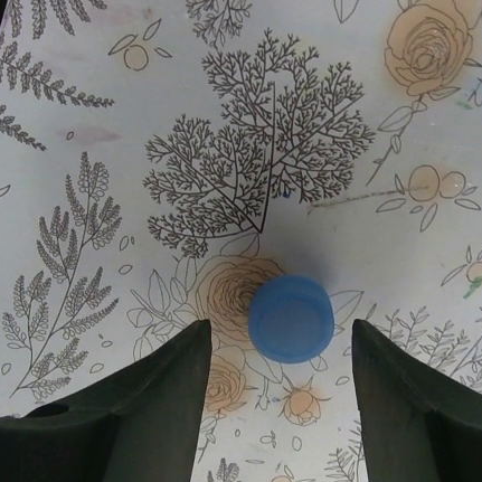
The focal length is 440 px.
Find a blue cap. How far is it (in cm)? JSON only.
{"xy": [290, 310], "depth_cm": 15.6}
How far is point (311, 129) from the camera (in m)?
0.144
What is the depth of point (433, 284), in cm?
16.8
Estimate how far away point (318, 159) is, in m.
0.148
